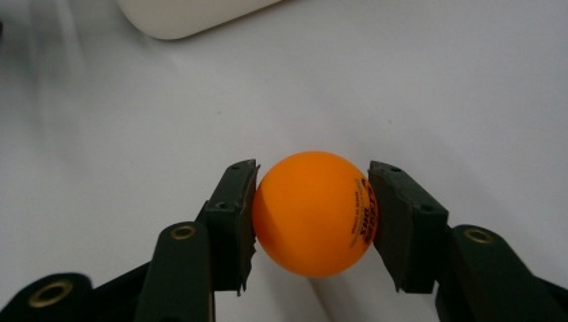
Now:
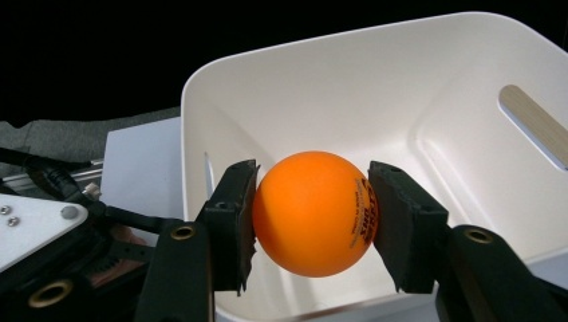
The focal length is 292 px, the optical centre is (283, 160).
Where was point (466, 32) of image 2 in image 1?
out of view
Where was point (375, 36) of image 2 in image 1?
out of view
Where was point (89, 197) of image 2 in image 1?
moved
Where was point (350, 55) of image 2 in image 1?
out of view
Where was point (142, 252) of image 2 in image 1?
moved
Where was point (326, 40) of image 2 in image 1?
out of view
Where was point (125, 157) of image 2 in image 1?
out of view
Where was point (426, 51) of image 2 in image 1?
out of view
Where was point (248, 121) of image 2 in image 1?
out of view
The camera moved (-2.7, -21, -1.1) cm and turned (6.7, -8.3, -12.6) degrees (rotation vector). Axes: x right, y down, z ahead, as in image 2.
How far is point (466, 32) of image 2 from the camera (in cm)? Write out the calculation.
Match in image 1: out of view, so can't triangulate
Depth by eye ≈ 24.1 cm
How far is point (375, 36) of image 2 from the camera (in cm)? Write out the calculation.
Match in image 1: out of view, so can't triangulate
Depth by eye ≈ 22.9 cm
